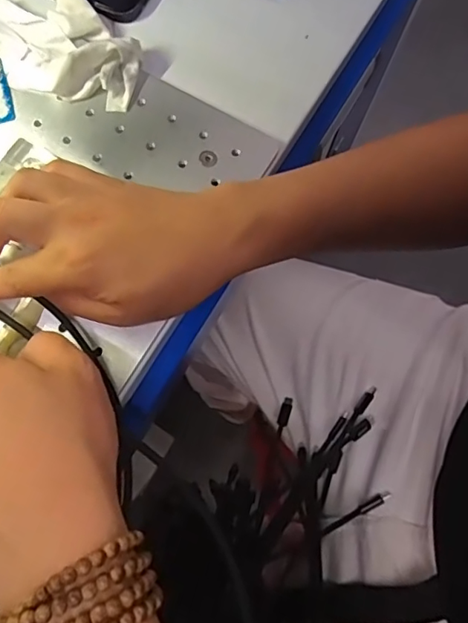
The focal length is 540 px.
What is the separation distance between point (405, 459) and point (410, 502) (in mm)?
29

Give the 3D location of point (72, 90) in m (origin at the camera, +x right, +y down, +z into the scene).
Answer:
(-0.109, -0.149, 0.335)

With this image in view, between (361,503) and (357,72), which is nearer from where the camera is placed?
(357,72)

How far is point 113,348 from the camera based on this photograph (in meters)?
0.305

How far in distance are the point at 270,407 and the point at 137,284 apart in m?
0.307

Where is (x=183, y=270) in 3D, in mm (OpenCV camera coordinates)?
(-26, -21, 268)

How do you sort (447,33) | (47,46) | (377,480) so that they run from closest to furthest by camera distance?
1. (47,46)
2. (377,480)
3. (447,33)

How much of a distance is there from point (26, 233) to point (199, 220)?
0.088 meters

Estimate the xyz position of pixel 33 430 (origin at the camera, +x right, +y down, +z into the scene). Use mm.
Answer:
(-78, 45, 211)

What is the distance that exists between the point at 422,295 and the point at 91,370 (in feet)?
1.279

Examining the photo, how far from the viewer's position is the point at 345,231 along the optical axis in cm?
30.6

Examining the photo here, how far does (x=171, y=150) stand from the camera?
0.333 meters

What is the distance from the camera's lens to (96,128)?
0.335 m

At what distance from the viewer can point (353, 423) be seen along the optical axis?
476 millimetres

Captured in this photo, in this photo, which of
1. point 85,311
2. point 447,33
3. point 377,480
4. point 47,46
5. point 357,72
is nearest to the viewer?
point 85,311

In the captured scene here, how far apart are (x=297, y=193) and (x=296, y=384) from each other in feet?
0.847

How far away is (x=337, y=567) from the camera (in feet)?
1.522

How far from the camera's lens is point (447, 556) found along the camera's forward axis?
41.8 cm

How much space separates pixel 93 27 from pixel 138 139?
0.312ft

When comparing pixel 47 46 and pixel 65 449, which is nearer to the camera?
pixel 65 449

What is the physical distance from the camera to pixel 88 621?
0.188 metres

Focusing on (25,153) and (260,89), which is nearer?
(25,153)

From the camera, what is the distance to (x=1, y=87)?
1.099 ft
